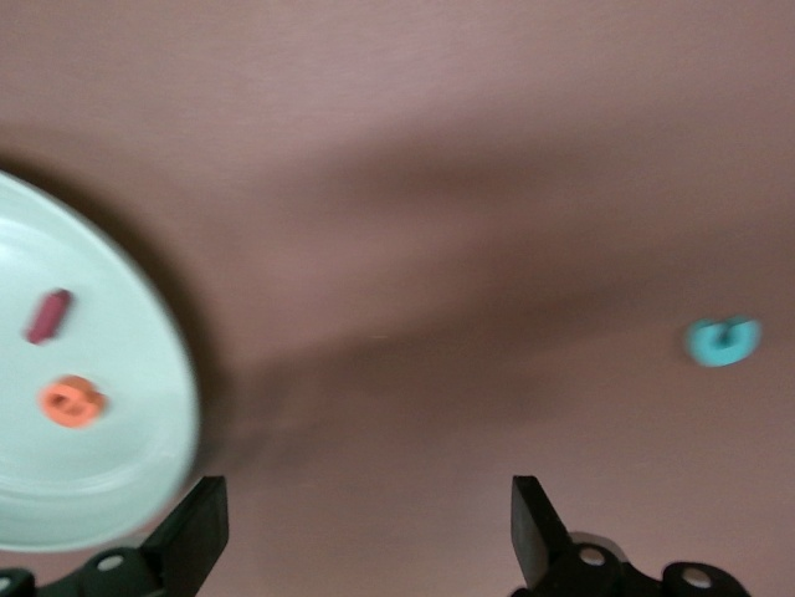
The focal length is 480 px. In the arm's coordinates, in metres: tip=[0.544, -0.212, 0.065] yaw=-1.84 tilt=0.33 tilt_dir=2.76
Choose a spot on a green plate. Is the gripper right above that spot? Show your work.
Green plate: at (78, 488)
Spot straight below the gripper: (384, 374)
Gap right in the image: about -0.160 m
Gap up in the image: about -0.060 m
Image right, in the arm's axes = (cos(yaw), sin(yaw)) = (cos(-1.84), sin(-1.84)) = (-0.266, -0.964)
Image up, in the arm's axes = (-sin(yaw), cos(yaw)) = (0.964, -0.266)
Move = gap right * image right + gap up * image up = -0.160 * (-0.266, -0.964) + (-0.060) * (0.964, -0.266) = (-0.015, 0.170) m
Goal = tip + move = (0.544, -0.212) + (-0.015, 0.170) = (0.529, -0.042) m
Distance to move = sqrt((-0.015)^2 + 0.170^2) = 0.171 m
Lined up (within 0.02 m)? 0.171 >= 0.02, so no
